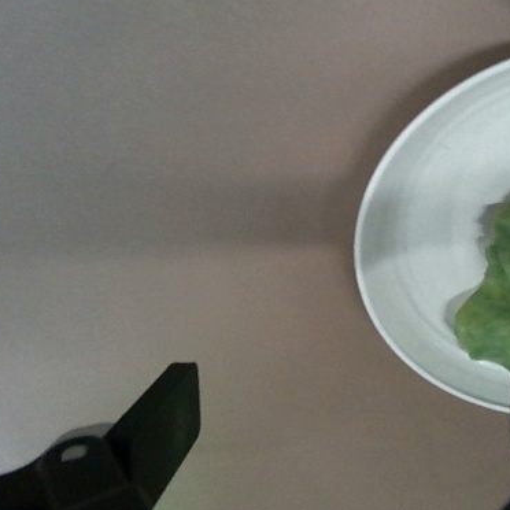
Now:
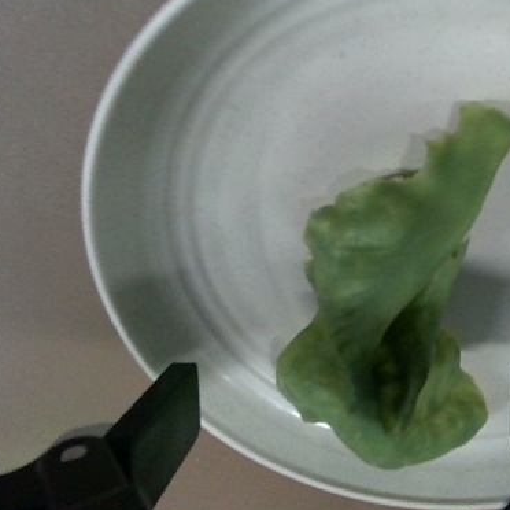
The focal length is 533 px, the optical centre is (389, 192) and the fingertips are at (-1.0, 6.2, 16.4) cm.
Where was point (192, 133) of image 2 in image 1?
[419, 165]
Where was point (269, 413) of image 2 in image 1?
[442, 355]
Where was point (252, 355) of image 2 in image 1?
[432, 314]
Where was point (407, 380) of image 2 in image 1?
out of view
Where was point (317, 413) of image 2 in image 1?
[496, 345]
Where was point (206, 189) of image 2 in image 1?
[418, 200]
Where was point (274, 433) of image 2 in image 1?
[447, 368]
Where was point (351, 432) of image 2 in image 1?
out of view
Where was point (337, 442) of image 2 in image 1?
[498, 370]
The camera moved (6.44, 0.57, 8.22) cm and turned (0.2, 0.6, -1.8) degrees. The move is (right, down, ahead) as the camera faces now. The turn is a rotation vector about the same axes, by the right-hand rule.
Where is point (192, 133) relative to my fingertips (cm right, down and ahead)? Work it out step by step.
Match in image 1: (419, 165)
Lens distortion: small
Without the rotation = (419, 165) rotated by (-0.2, -0.6, 1.8) degrees = (414, 168)
Disparity in x = 414 − 192 = 222 px
Pixels from centre = 414 − 389 = 25 px
Depth = (focal length × move right − pixels from centre × move ahead) / disparity = (533 × 6.44 − 25 × 8.22) / 222 = (3432.52 − 205.5) / 222 = 3227.02 / 222 = 14.5 cm
Right of the camera = (x − centre x) × depth / focal length = (192 − 389) × 14.5 / 533 = -5.4 cm
Down from the camera = (y − centre y) × depth / focal length = (133 − 192) × 14.5 / 533 = -1.6 cm
From the fingertips = (right, down, depth) − fingertips = (-5.4, -1.6, 14.5) − (-1.0, 6.2, 16.4) = (-4.4, -7.8, -1.9) cm
If I closed now, would that point be between the fingertips? no
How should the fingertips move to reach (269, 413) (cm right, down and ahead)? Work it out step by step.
Match in image 1: (442, 355)
Lens distortion: small
Without the rotation = (442, 355) rotated by (-0.2, -0.6, 1.8) degrees = (431, 358)
Disparity in x = 431 − 269 = 162 px
Pixels from centre = 431 − 389 = 42 px
Depth = (focal length × move right − pixels from centre × move ahead) / disparity = (533 × 6.44 − 42 × 8.22) / 162 = (3432.52 − 345.24) / 162 = 3087.28 / 162 = 19.1 cm
Right of the camera = (x − centre x) × depth / focal length = (269 − 389) × 19.1 / 533 = -4.3 cm
Down from the camera = (y − centre y) × depth / focal length = (413 − 192) × 19.1 / 533 = 7.9 cm
From the fingertips = (right, down, depth) − fingertips = (-4.3, 7.9, 19.1) − (-1.0, 6.2, 16.4) = (-3.3, 1.7, 2.7) cm
If I closed now, would that point be between the fingertips? no
